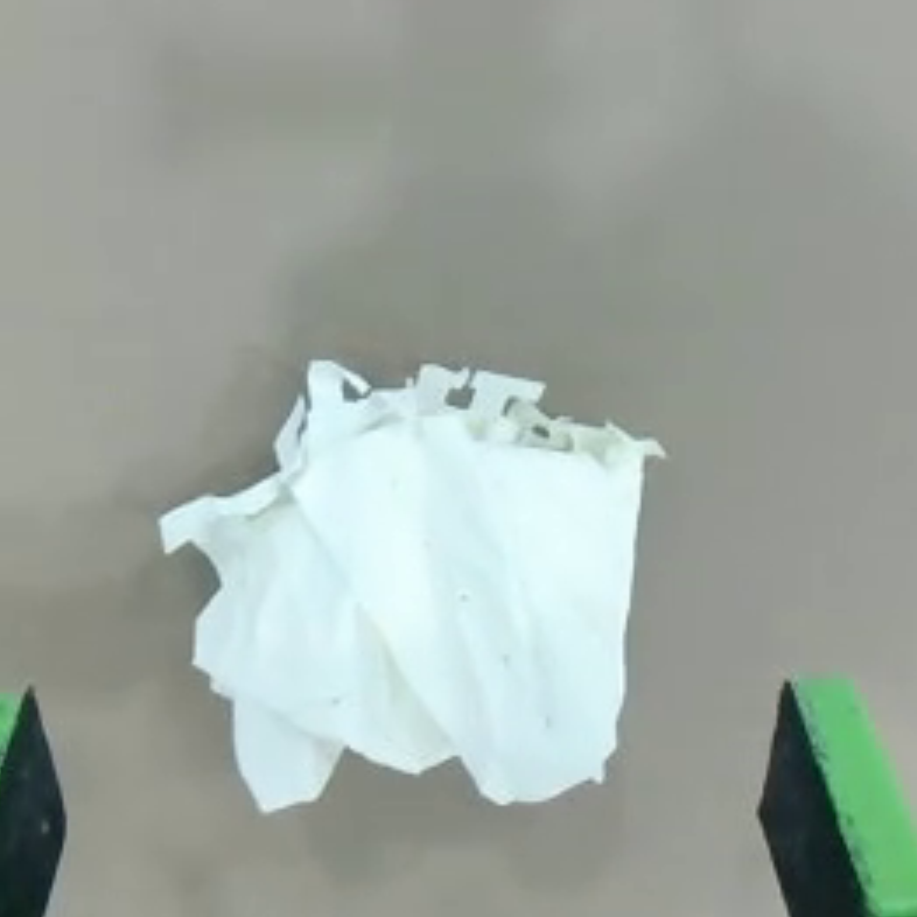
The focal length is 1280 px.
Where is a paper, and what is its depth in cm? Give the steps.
Location: (414, 610)
Edge pixels: (222, 582), (627, 605)
Apparent size = √((627 - 222)² + (605 - 582)²) = 406 px
True size ≈ 5.6 cm
Depth = focal length · true size / apparent size = 1280 · 5.6 / 406 = 17.7 cm
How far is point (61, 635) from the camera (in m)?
0.190
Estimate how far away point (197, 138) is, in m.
0.177
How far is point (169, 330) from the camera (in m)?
0.182
